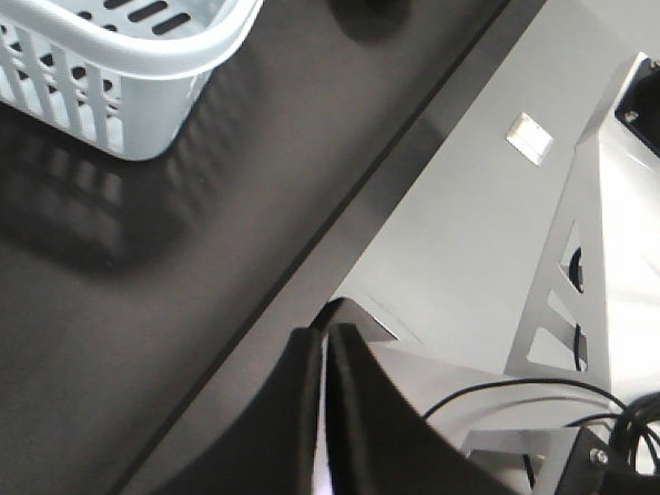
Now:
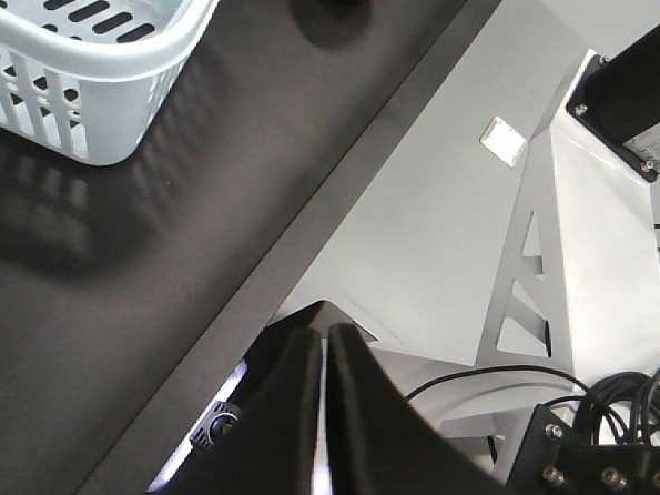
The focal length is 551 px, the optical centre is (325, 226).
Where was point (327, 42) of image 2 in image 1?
[365, 36]
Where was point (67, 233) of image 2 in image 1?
[100, 229]
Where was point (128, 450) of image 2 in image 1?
[161, 459]
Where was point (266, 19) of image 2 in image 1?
[304, 11]
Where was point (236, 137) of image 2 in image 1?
[271, 133]
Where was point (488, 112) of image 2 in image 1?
[516, 108]
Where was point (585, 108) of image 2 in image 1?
[635, 115]
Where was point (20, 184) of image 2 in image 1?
[54, 178]
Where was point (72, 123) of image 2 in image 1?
[108, 117]
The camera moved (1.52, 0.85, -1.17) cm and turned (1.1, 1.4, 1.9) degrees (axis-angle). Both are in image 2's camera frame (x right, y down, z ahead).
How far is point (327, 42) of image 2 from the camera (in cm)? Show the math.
Same point in image 1: (365, 36)
Lens distortion: small
Corrected for the turn = (365, 36) rotated by (-1.1, -1.4, -1.9) degrees = (345, 47)
Disparity in x = 345 - 327 = 18 px
Pixels from centre = 345 - 325 = 20 px
Depth = (focal length * move right - pixels from centre * move ahead) / disparity = (551 * 1.52 - 20 * (-1.17)) / 18 = (837.52 - (-23.4)) / 18 = 860.92 / 18 = 47.8 cm
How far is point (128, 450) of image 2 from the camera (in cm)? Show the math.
Same point in image 1: (161, 459)
Lens distortion: small
Corrected for the turn = (161, 459) rotated by (-1.1, -1.4, -1.9) degrees = (153, 479)
Disparity in y = 479 - 450 = 29 px
Pixels from centre = 479 - 226 = 253 px
Depth = (focal length * move down - pixels from centre * move ahead) / disparity = (551 * 0.85 - 253 * (-1.17)) / 29 = (468.35 - (-296.01)) / 29 = 764.36 / 29 = 26.4 cm
